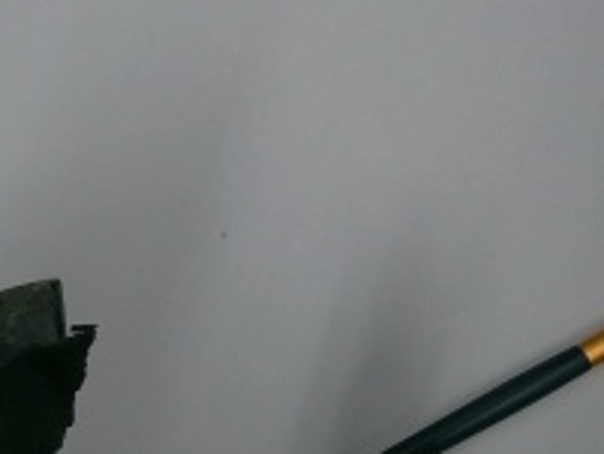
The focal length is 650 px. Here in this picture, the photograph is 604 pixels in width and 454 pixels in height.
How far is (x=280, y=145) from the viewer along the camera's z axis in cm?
19.9

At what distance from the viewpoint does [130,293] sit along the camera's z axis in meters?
0.184

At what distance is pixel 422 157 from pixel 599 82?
0.200ft

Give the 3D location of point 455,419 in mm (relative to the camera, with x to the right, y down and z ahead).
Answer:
(40, 50, 168)

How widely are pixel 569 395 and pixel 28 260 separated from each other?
15.6 cm

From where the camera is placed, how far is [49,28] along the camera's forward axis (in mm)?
215

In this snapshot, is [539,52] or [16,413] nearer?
[16,413]

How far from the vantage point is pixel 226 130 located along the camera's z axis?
0.201 metres

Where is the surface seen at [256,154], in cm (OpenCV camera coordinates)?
(-1.4, -2.1, 19.8)

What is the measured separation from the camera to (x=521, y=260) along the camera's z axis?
0.185 m

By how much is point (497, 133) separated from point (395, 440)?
0.095m

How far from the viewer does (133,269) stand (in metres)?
0.186

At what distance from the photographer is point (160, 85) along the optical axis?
20.6 centimetres

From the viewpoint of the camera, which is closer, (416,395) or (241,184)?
(416,395)

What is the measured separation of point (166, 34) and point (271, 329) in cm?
10.2

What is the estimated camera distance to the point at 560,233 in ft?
0.615

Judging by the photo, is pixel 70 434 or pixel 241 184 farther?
pixel 241 184

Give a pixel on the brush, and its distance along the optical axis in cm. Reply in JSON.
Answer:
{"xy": [443, 434], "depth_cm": 16.6}
